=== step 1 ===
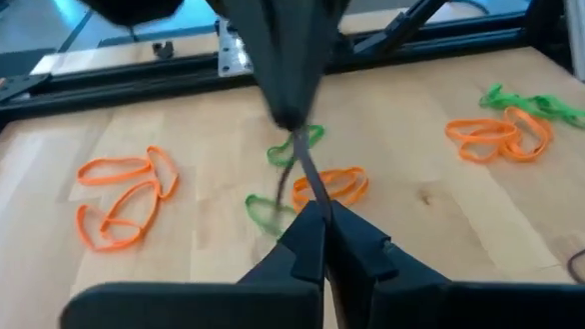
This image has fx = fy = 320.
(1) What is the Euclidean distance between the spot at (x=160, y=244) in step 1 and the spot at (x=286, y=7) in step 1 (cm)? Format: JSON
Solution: {"answer_cm": 24.7}
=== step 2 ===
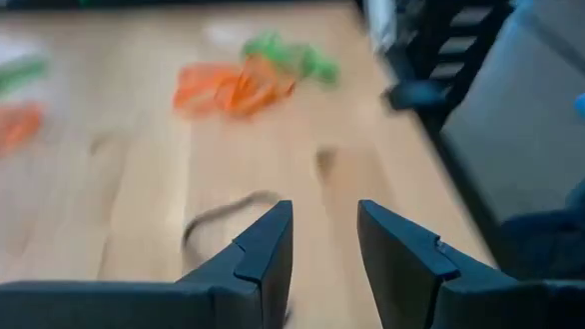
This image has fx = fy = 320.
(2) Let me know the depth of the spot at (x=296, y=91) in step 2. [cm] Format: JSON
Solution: {"answer_cm": 30.3}
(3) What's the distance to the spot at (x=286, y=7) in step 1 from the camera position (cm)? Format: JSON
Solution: {"answer_cm": 9.3}
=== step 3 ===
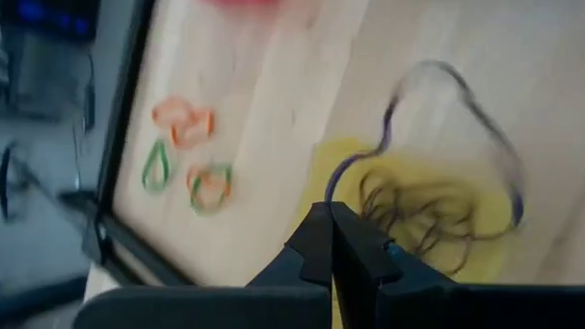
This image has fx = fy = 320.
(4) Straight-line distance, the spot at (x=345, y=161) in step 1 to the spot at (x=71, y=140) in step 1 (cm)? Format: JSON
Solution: {"answer_cm": 33.0}
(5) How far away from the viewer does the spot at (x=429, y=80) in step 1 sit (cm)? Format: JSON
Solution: {"answer_cm": 41.6}
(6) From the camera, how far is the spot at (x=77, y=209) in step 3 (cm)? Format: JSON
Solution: {"answer_cm": 47.1}
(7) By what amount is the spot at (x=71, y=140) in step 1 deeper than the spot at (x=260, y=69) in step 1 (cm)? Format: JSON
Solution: {"answer_cm": 29.8}
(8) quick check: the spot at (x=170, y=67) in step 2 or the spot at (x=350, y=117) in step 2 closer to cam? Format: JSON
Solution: {"answer": "spot at (x=350, y=117) in step 2"}
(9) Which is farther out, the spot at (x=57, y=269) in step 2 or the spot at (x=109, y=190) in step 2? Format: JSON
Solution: {"answer": "spot at (x=109, y=190) in step 2"}
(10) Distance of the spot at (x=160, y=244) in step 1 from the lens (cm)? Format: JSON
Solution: {"answer_cm": 28.1}
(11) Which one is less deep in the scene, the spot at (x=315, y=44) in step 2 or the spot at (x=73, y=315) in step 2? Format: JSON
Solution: {"answer": "spot at (x=73, y=315) in step 2"}
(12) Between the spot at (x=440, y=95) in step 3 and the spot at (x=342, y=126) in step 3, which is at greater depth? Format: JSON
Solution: {"answer": "spot at (x=342, y=126) in step 3"}
